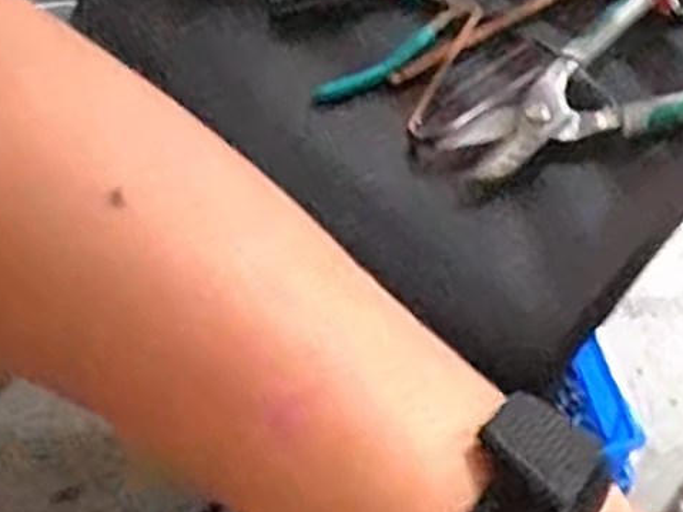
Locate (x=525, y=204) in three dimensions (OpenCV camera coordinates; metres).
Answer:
(0.096, -0.027, 0.516)

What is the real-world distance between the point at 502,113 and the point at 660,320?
499 mm

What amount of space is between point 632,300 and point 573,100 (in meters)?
0.469

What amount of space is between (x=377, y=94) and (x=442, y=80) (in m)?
0.039

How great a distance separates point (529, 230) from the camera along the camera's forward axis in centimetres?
50.8

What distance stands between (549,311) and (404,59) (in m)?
0.188

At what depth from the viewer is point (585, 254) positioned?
49.3cm

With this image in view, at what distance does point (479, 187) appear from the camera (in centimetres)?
52.3

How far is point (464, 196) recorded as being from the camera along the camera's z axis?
523 mm

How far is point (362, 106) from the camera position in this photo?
22.82 inches

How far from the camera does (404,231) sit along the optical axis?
0.526 m

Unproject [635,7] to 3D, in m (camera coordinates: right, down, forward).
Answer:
(0.170, -0.143, 0.563)

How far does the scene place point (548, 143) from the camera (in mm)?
528

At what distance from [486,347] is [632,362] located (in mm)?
518

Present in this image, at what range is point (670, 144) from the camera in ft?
1.694

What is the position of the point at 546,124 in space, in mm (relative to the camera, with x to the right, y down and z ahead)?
(110, -70, 530)

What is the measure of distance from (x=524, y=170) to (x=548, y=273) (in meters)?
0.061

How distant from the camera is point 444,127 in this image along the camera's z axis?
54.0cm
